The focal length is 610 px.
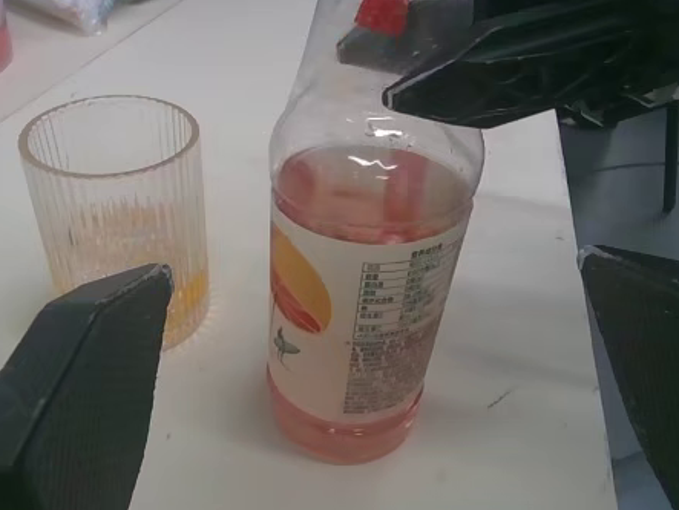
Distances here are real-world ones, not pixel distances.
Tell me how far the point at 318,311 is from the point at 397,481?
0.082 meters

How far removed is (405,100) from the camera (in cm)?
15.4

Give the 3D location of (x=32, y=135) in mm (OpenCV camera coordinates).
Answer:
(-121, -47, 231)

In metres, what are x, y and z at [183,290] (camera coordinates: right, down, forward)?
(-0.067, 0.015, 0.258)

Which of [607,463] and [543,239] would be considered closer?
[607,463]

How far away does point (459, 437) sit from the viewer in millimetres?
246

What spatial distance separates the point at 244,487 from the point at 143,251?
9.6 cm

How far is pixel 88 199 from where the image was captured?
21.7 cm

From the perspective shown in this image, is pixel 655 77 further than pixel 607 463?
No

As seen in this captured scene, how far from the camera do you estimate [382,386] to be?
0.698 feet

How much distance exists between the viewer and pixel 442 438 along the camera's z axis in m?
0.245

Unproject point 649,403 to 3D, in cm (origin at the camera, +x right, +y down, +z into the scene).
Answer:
(4.2, 2.0, 8.4)

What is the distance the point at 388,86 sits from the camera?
0.158m

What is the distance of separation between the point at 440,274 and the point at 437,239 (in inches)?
0.66

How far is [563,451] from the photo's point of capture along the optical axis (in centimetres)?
24.4

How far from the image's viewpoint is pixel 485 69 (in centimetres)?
14.9

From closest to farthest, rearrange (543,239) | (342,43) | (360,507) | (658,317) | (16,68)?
(658,317) < (342,43) < (360,507) < (543,239) < (16,68)

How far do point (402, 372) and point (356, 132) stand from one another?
0.090m

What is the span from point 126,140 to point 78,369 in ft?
0.723

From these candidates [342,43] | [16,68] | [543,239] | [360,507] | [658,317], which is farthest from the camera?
[16,68]

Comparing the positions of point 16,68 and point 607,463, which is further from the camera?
point 16,68

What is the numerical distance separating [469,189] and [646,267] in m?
0.093

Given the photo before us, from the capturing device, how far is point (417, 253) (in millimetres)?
176
